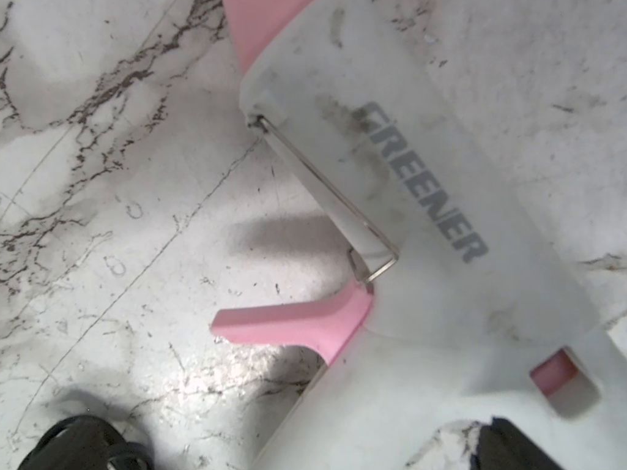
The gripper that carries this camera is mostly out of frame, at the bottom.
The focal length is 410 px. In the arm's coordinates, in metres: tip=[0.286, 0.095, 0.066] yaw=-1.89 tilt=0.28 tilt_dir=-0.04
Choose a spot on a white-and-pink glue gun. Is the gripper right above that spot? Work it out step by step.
White-and-pink glue gun: pixel (418, 239)
Going straight down, the gripper lands at: (305, 329)
Error right in the image ≈ 0.029 m
Error up in the image ≈ 0.044 m
Image right, in the arm's axes = (cos(yaw), sin(yaw)) = (cos(-1.89), sin(-1.89)) = (-0.314, -0.949)
Image up, in the arm's axes = (-sin(yaw), cos(yaw)) = (0.949, -0.314)
Move = error right * image right + error up * image up = 0.029 * (-0.314, -0.949) + 0.044 * (0.949, -0.314) = (0.033, -0.041) m
Goal = tip + move = (0.286, 0.095) + (0.033, -0.041) = (0.319, 0.054) m
Length of the move = sqrt(0.033^2 + (-0.041)^2) = 0.053 m
Lined up (within 0.02 m)? 0.053 >= 0.02, so no
